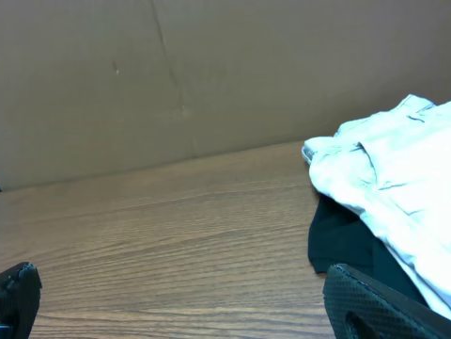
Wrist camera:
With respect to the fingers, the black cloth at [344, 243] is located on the right.
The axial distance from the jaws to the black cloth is 186 mm.
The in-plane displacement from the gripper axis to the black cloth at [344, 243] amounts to 169 mm to the right and 132 mm down.
